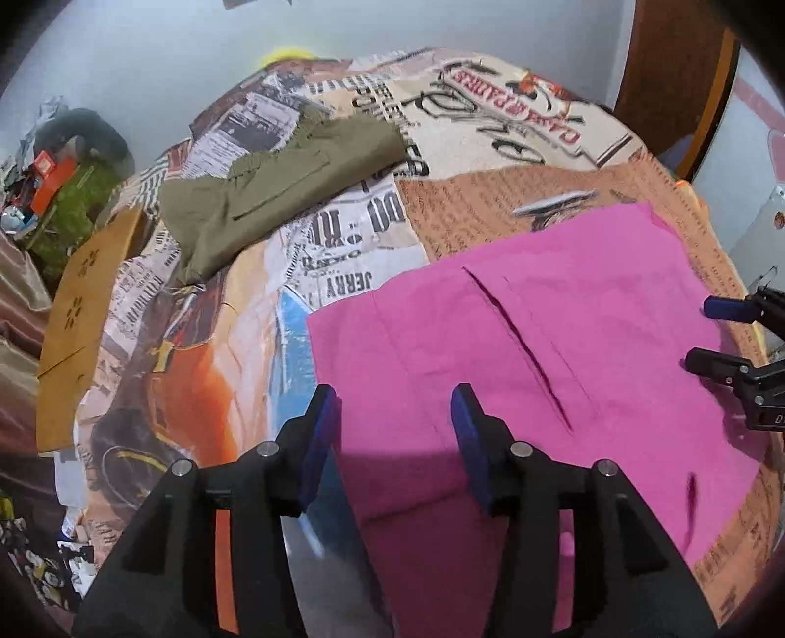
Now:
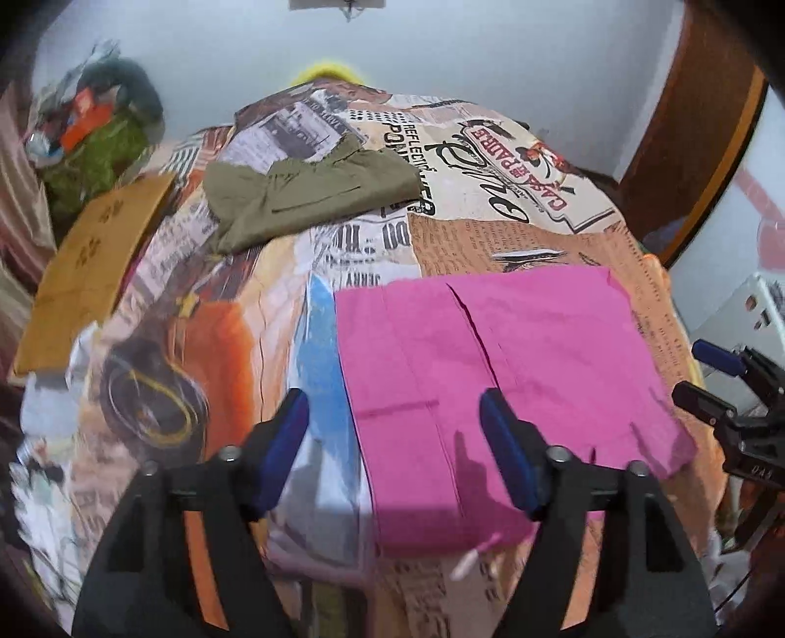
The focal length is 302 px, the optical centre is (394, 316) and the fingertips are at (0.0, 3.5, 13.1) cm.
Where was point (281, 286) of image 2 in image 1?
[251, 313]
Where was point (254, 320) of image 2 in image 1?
[226, 365]
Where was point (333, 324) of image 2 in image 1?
[317, 359]
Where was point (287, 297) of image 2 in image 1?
[257, 328]
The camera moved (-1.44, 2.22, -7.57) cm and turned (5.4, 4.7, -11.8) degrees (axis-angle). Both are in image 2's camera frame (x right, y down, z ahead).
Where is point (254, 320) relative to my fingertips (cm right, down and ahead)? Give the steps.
Match in image 1: (226, 365)
Lens distortion: too large to triangulate
Depth by eye ~ 25.0 cm
Right of the camera ~ -12.5 cm
Down from the camera ~ 0.4 cm
From the fingertips = (right, down, depth) - fingertips = (-12.5, 0.4, 25.0) - (0.0, 3.5, 13.1) = (-12.5, -3.1, 11.9) cm
Between the fingers? no
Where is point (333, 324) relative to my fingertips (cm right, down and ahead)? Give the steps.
Match in image 1: (317, 359)
Lens distortion: small
With the camera's turn undone = (317, 359) rotated by (-5.4, -4.7, 11.8) degrees = (278, 370)
Disparity in x = 278 - 333 = -55 px
Pixels from centre = 278 - 394 = -116 px
Depth = (focal length * move right - pixels from centre * move ahead) / disparity = (302 * (-1.44) - (-116) * (-7.57)) / (-55) = (-434.88 - 878.12) / (-55) = -1313 / (-55) = 23.9 cm
Right of the camera = (x - centre x) * depth / focal length = (333 - 394) * 23.9 / 302 = -4.8 cm
Down from the camera = (y - centre y) * depth / focal length = (324 - 316) * 23.9 / 302 = 0.6 cm
From the fingertips = (right, down, depth) - fingertips = (-4.8, 0.6, 23.9) - (0.0, 3.5, 13.1) = (-4.8, -2.9, 10.8) cm
Between the fingers? no
